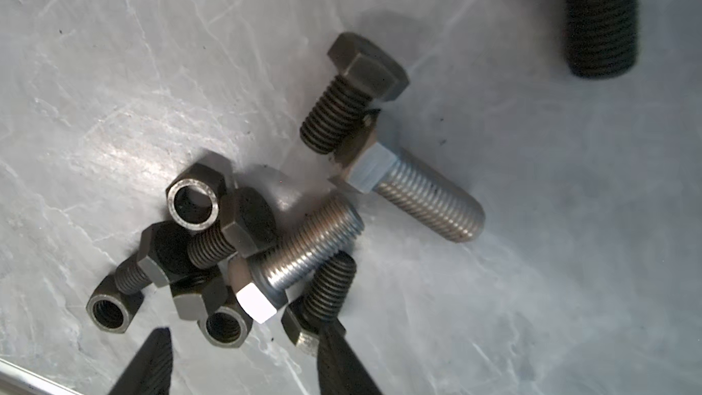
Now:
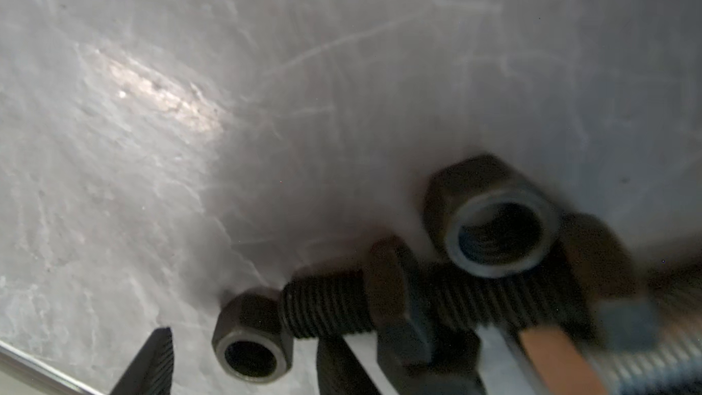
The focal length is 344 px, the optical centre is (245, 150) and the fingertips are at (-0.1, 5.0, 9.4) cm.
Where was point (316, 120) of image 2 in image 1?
[110, 160]
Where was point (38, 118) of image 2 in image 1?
out of view
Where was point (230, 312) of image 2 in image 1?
[98, 287]
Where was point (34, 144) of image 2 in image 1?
out of view
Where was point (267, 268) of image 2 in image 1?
[115, 255]
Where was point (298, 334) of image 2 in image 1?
[124, 289]
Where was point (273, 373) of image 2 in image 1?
[123, 323]
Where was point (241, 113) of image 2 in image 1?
[74, 162]
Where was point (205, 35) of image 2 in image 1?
[46, 124]
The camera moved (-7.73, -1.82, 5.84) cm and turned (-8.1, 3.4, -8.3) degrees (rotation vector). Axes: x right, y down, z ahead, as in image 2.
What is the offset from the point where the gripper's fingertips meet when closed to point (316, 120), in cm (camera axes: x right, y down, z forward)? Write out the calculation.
Same point in image 1: (110, 160)
Lens distortion: small
Corrected for the turn = (110, 160) rotated by (8.1, -3.4, 8.3) degrees = (88, 89)
Shift in x = 88 - 316 = -228 px
Pixels from centre = 88 - 245 = -157 px
Depth = (focal length * move right - pixels from centre * move ahead) / shift = (344 * (-7.73) - (-157) * 5.84) / (-228) = (-2659.12 - (-916.88)) / (-228) = -1742.24 / (-228) = 7.6 cm
Right of the camera = (x - centre x) * depth / focal length = (316 - 245) * 7.6 / 344 = 1.6 cm
Down from the camera = (y - centre y) * depth / focal length = (120 - 150) * 7.6 / 344 = -0.7 cm
Offset = (right, down, depth) - fingertips = (1.6, -0.7, 7.6) - (-0.1, 5.0, 9.4) = (1.7, -5.7, -1.8) cm
Would the fingertips close on that exact spot? no
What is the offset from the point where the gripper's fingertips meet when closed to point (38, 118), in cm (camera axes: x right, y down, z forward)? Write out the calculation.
Same point in image 1: out of view, so can't triangulate
Estimated depth: about 9.1 cm
Right of the camera = (x - centre x) * depth / focal length = (38 - 245) * 9.1 / 344 = -5.5 cm
Down from the camera = (y - centre y) * depth / focal length = (118 - 150) * 9.1 / 344 = -0.8 cm
Offset = (right, down, depth) - fingertips = (-5.5, -0.8, 9.1) - (-0.1, 5.0, 9.4) = (-5.4, -5.8, -0.3) cm
Would the fingertips close on that exact spot? no
